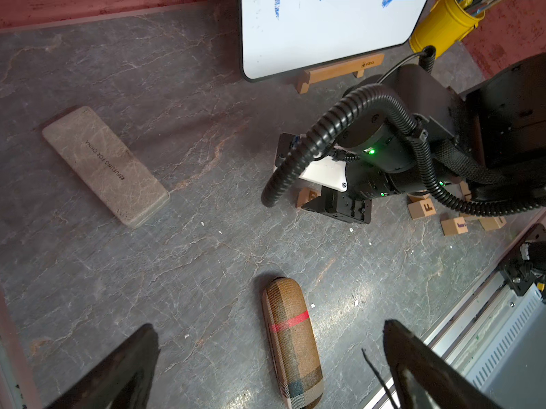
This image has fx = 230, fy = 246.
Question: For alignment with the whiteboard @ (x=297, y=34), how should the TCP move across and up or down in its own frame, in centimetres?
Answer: 4.2 centimetres right / 14.6 centimetres up

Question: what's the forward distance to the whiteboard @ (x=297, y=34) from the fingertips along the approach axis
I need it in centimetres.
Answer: 37.2 centimetres

